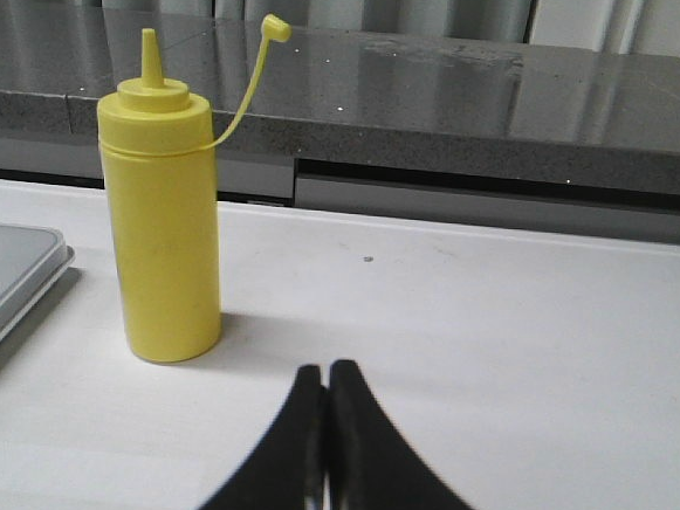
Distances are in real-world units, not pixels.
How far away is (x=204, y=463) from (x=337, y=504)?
0.771 feet

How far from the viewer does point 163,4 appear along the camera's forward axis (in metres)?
1.096

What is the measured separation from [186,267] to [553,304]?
293mm

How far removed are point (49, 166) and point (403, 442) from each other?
2.038 feet

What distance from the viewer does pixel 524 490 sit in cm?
30.8

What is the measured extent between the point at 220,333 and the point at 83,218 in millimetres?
234

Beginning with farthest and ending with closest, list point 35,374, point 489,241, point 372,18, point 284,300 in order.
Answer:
point 372,18 → point 489,241 → point 284,300 → point 35,374

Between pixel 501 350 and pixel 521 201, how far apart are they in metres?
0.219

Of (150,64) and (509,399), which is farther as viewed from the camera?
(509,399)

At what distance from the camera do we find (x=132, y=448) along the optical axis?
31.1 cm

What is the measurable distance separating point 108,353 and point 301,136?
27.6cm

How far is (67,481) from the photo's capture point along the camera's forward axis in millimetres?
290

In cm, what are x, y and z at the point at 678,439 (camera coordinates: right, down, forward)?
(19.9, 10.9, 34.9)

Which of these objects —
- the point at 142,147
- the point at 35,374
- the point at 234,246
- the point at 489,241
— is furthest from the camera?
the point at 489,241

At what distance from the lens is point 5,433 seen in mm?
312

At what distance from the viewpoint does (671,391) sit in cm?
38.6

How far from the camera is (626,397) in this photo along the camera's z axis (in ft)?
1.240

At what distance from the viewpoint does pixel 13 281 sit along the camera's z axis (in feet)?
1.235

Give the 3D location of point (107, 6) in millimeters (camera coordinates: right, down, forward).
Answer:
(-447, -477, 1100)

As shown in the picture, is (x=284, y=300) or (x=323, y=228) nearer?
(x=284, y=300)

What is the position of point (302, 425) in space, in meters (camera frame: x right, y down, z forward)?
(-0.006, 0.026, 0.087)

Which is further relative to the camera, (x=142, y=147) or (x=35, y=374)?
(x=35, y=374)

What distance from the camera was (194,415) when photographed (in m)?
0.335
